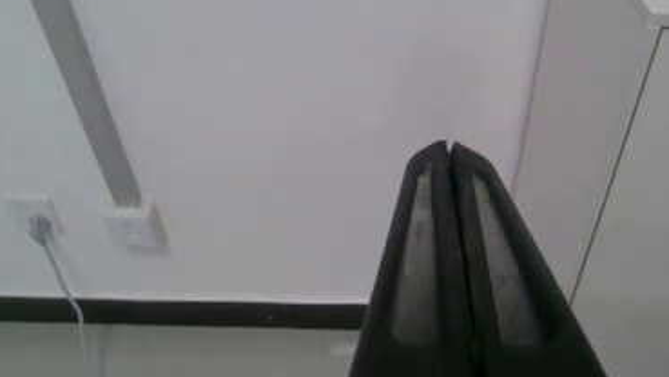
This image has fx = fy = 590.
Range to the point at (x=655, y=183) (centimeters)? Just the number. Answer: 42.3
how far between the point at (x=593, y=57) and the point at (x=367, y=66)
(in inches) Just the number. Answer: 10.8
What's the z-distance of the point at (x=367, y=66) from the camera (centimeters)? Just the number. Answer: 66.4
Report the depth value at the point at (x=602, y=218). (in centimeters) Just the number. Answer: 44.9
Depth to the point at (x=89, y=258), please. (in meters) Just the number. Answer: 0.896
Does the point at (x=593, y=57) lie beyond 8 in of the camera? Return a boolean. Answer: True
